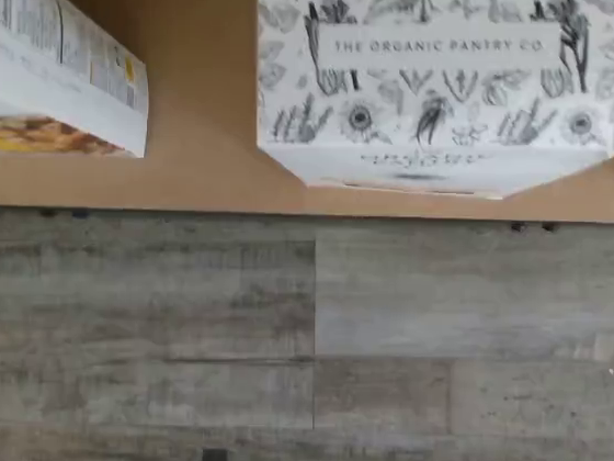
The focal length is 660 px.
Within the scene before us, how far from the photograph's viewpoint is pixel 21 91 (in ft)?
0.86

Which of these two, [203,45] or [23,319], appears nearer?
[203,45]

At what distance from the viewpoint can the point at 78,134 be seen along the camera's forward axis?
0.33 metres

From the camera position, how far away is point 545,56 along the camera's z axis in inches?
8.22

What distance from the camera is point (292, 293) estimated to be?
1.569 feet

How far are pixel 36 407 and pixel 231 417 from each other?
145mm

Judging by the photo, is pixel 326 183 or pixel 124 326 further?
pixel 124 326

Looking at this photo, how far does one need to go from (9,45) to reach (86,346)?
11.41 inches

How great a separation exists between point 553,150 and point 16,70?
0.20m

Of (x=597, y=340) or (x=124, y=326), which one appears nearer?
(x=597, y=340)

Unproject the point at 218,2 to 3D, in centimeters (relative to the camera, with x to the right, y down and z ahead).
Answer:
(-5.4, -13.9, 41.1)

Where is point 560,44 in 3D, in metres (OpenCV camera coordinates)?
(0.080, -0.058, 0.208)

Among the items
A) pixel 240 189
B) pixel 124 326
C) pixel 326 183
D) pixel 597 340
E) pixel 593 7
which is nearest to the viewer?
pixel 593 7

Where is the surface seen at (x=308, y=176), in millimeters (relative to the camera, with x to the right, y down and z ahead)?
(1, -27, 334)

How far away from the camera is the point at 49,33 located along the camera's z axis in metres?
0.28

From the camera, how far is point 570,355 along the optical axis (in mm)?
458

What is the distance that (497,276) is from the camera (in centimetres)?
46.5

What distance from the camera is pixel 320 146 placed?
22.5 cm

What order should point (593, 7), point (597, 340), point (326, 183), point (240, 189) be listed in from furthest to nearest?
point (597, 340)
point (240, 189)
point (326, 183)
point (593, 7)

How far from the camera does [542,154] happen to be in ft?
0.74

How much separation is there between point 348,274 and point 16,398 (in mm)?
261

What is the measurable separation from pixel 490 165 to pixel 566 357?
10.21 inches

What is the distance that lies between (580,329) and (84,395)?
1.177 ft
